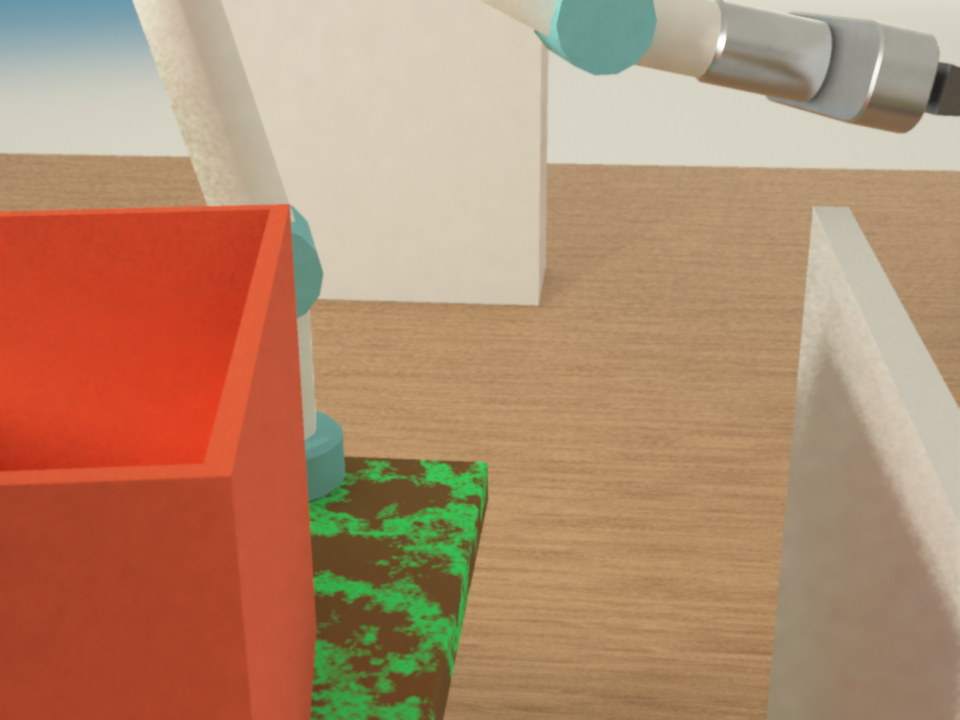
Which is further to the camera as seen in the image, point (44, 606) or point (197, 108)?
point (197, 108)

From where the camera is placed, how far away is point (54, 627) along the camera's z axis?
0.36 metres

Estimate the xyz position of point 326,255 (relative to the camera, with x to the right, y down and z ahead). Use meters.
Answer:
(-0.397, -0.270, 3.458)

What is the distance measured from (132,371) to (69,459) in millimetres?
54

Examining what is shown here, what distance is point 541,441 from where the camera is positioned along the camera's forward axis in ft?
8.91

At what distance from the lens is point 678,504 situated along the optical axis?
8.093 ft

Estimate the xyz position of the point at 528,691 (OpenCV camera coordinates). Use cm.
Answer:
(7.1, 48.2, 194.7)

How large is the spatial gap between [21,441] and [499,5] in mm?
344

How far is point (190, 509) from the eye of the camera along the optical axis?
0.35 m

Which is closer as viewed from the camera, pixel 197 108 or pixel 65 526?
pixel 65 526

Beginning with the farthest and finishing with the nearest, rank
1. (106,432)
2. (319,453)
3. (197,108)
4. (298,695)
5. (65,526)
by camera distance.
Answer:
(319,453) > (197,108) > (106,432) > (298,695) > (65,526)

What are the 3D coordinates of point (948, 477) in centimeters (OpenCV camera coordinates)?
(16.0, 4.0, 45.8)

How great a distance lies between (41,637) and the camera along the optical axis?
1.185 feet

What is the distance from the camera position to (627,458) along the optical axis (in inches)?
104.04

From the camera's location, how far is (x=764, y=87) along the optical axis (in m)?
0.78

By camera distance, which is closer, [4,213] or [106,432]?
[4,213]

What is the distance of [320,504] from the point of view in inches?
31.15

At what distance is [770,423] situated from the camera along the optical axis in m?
2.79

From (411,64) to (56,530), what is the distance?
2997 millimetres

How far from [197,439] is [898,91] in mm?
416

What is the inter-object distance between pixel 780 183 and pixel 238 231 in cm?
417.7

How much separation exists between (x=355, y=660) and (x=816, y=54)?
42.6 cm

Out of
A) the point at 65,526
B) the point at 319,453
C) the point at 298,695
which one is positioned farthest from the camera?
the point at 319,453
